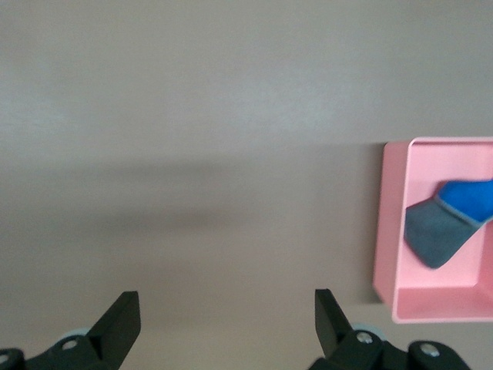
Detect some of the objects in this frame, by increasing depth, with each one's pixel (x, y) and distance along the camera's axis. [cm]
- blue and gray cloth: [436, 227], 54.8 cm
- pink plastic bin: [461, 290], 60.8 cm

